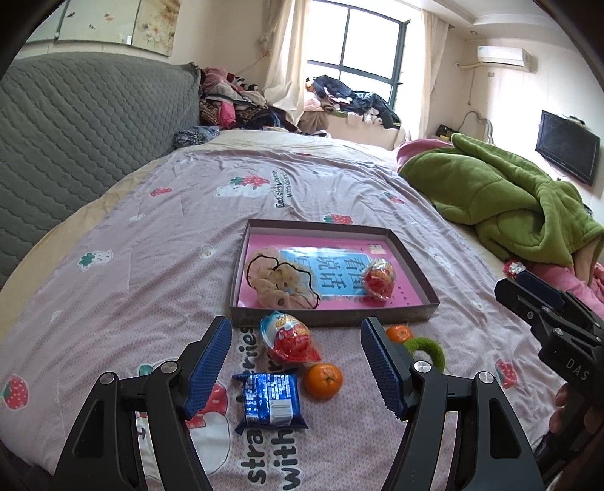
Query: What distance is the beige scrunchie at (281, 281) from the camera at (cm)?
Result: 31.2 centimeters.
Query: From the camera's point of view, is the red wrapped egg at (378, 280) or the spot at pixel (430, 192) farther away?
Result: The spot at pixel (430, 192).
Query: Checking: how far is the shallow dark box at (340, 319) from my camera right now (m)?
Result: 0.288 meters.
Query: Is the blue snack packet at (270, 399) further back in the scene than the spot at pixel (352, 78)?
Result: Nope.
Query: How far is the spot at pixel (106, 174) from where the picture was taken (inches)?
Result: 22.8 inches.
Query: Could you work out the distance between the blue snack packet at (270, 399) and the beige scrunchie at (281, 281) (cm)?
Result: 15.9 centimeters.
